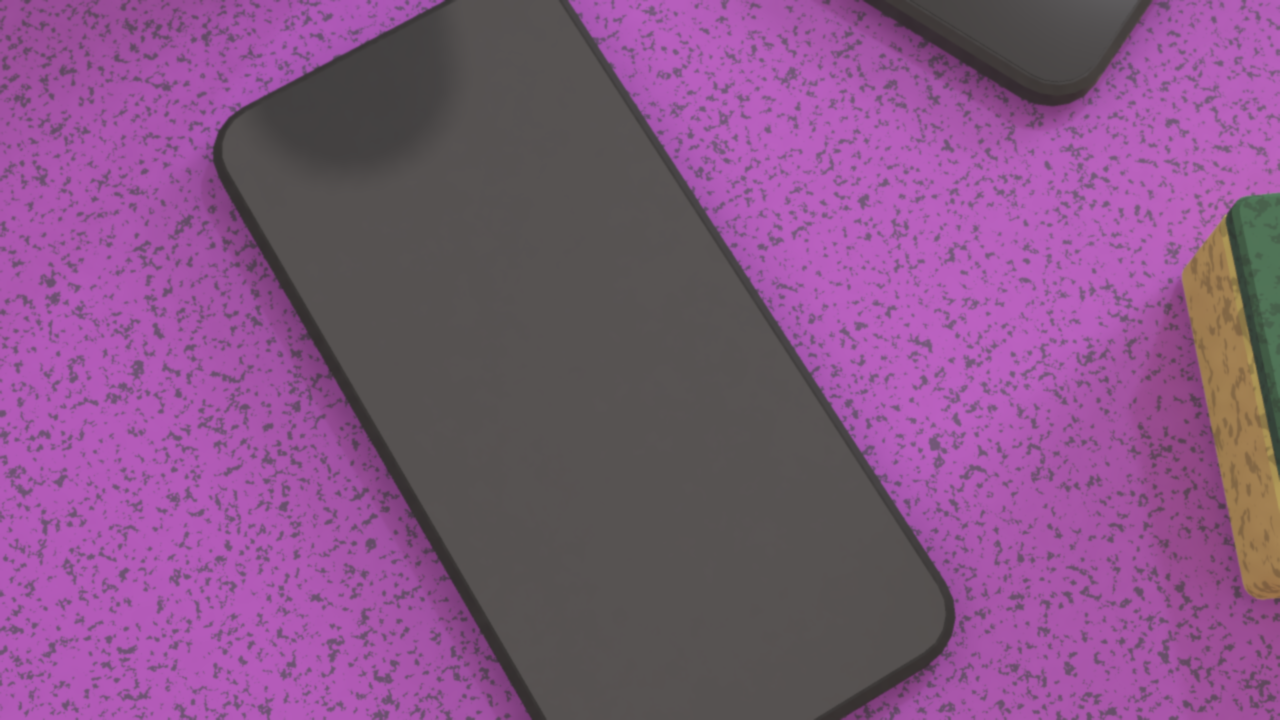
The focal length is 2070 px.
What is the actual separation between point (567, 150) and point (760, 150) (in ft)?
0.122

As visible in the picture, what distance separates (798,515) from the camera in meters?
0.361

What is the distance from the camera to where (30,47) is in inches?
15.52

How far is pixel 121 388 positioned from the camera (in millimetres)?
375

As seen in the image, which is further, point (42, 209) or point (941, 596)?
point (42, 209)

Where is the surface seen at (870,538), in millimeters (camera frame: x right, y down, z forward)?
(40, 31, 359)

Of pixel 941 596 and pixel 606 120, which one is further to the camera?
pixel 606 120

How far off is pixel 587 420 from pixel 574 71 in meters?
0.067

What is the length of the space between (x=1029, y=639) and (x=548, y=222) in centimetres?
11.3

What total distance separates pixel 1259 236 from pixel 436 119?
14.7 centimetres

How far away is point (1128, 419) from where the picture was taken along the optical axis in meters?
0.375

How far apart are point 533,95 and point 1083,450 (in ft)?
0.392

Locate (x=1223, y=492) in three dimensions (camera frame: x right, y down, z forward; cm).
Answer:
(10.4, 2.4, 37.1)

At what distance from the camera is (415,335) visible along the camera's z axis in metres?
0.370

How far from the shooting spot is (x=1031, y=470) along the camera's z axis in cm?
37.2

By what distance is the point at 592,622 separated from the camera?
35.5 cm

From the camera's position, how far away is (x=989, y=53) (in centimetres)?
38.7

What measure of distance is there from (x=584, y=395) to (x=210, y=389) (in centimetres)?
6.8

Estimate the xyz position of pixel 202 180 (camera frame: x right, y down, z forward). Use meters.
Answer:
(-0.082, -0.033, 0.387)

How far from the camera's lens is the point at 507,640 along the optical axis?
35.4 cm
